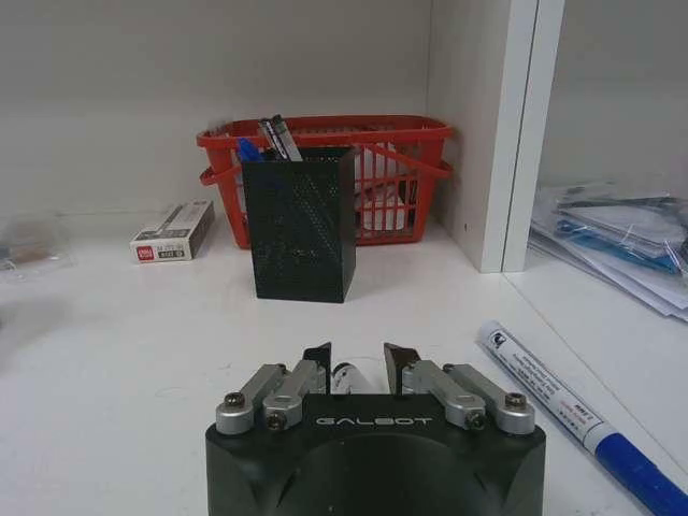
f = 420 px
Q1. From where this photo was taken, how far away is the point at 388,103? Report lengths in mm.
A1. 537

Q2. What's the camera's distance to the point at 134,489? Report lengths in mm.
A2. 183

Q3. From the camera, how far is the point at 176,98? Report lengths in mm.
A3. 524

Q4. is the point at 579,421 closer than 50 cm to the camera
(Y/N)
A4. Y.

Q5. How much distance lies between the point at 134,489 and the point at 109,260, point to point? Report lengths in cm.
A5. 29.5

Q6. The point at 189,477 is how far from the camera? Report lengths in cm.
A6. 18.7

